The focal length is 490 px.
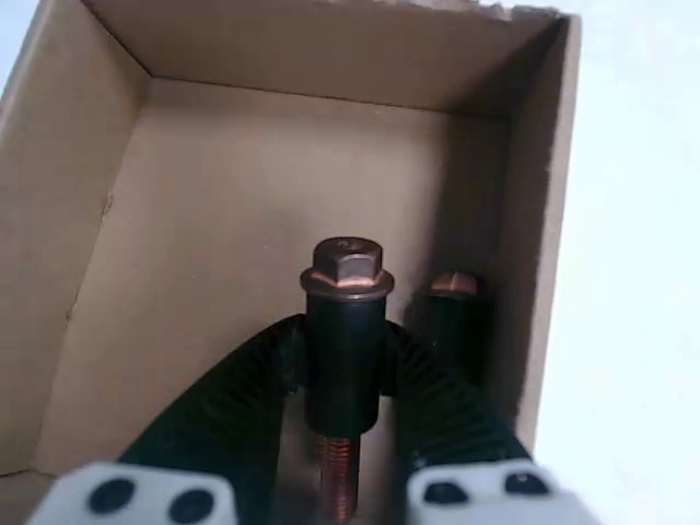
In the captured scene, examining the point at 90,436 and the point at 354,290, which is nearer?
the point at 354,290

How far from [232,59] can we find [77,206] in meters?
0.074

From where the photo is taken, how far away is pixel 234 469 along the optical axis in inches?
3.18

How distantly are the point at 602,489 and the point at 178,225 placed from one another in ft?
0.548

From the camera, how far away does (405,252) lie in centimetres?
17.3

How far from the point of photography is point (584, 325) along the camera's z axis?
0.531 feet

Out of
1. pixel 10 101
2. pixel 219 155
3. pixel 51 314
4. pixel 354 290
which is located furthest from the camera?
pixel 219 155

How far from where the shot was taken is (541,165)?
0.132 m

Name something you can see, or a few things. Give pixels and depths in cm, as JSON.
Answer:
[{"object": "box", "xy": [66, 219], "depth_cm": 16.4}]

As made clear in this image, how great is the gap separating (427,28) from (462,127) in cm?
4.5

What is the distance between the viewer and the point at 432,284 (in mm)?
159

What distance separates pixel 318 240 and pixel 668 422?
0.126m

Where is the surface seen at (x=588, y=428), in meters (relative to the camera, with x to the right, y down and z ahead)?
(0.071, 0.051, 0.154)

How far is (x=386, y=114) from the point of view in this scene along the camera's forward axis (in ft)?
0.611

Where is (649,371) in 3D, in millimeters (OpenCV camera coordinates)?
(91, 34, 156)

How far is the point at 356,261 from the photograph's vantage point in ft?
0.367

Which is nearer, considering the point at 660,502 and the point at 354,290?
the point at 354,290

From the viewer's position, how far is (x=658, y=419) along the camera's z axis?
15.2 cm
